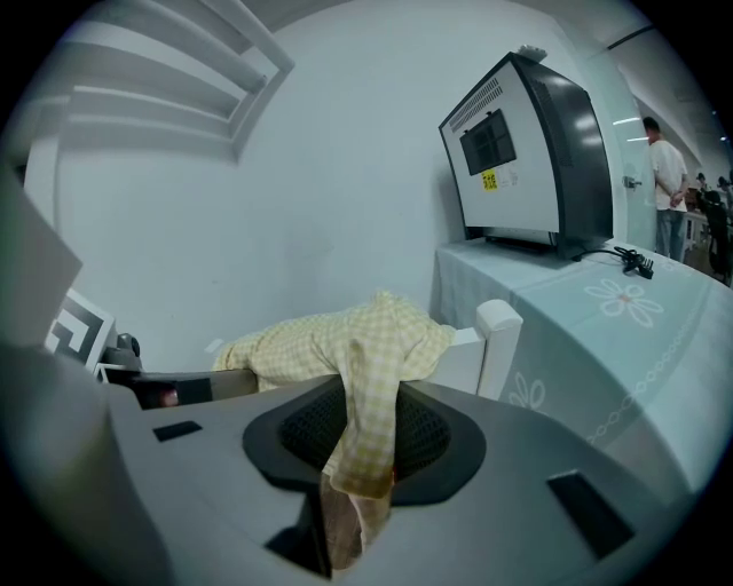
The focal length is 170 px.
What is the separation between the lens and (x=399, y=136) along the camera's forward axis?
2.030ft

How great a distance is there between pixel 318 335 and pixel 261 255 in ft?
3.418

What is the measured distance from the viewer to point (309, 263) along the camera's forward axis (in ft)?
3.051

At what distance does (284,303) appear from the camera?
41.04 inches

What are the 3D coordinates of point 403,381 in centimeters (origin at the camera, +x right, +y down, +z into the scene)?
(2.2, 5.3, 9.4)

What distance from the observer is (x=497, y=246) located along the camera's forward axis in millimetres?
504

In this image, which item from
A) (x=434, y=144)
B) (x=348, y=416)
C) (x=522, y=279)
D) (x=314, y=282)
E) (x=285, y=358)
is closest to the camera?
(x=348, y=416)

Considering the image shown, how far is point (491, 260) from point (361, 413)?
0.509 metres

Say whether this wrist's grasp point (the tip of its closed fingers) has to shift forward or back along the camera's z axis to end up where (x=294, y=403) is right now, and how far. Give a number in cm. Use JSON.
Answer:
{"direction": "back", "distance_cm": 3.8}

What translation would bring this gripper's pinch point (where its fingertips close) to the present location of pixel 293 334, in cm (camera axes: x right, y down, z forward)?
(-5.1, -1.9, 2.4)

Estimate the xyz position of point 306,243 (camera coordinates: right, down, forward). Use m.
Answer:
(-0.322, -0.264, 0.889)

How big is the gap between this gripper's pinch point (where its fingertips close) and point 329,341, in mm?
27

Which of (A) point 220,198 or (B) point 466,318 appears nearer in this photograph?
(B) point 466,318

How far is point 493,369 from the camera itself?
11.1 centimetres

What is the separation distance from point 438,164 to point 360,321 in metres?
0.863

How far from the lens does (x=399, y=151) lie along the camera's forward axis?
648 mm

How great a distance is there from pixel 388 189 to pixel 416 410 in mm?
843

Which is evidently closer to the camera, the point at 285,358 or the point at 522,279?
the point at 285,358

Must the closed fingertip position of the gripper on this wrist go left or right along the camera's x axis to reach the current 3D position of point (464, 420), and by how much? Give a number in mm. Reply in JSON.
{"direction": "right", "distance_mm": 45}

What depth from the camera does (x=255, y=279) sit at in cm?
86.1

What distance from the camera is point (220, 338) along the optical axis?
1.944ft

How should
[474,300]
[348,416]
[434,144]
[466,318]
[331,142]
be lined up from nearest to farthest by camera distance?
[348,416]
[474,300]
[466,318]
[434,144]
[331,142]

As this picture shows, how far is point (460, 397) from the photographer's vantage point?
7.0cm

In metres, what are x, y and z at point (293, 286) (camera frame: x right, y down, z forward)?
(-0.437, -0.032, 1.002)

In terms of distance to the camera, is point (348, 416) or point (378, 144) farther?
point (378, 144)

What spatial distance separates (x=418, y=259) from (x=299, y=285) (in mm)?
687

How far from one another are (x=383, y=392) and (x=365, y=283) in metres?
0.834
